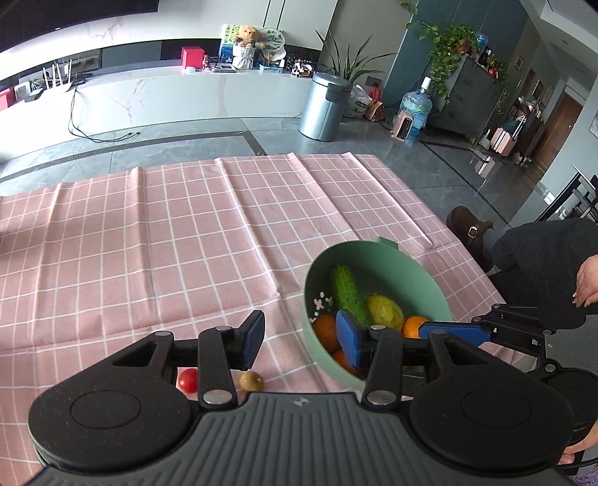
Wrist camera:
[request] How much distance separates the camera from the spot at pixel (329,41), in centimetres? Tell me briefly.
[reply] The depth is 163 cm.
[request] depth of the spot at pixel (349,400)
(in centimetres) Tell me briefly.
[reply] Depth: 6 cm.
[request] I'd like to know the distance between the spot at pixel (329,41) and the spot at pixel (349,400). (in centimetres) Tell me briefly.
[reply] Roughly 223 cm.
